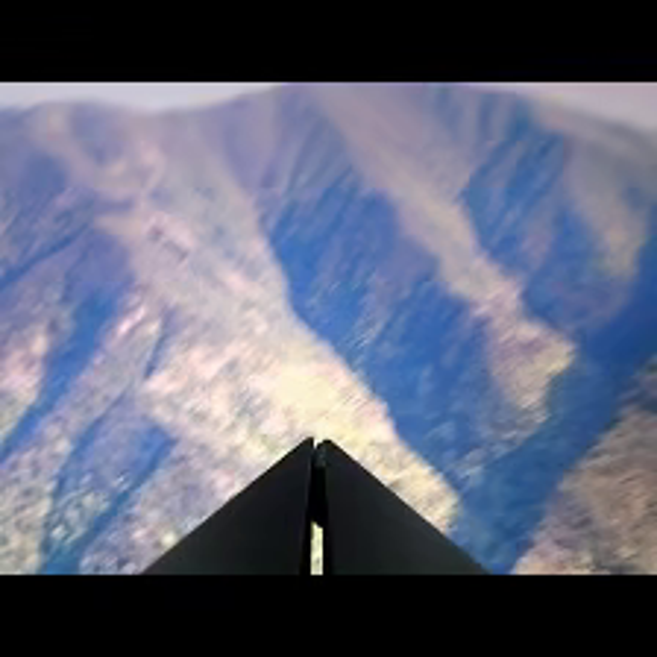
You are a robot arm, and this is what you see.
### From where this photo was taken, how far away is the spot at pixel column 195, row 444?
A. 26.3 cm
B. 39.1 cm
B

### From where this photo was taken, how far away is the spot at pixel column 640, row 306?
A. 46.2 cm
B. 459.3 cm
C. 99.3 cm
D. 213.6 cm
A

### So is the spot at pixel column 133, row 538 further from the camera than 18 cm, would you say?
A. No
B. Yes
B

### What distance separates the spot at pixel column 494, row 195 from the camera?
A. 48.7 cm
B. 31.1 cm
A

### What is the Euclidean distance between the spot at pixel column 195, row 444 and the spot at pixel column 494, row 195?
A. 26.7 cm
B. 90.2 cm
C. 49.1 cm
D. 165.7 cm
A

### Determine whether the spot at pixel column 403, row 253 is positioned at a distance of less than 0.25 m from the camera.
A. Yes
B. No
B

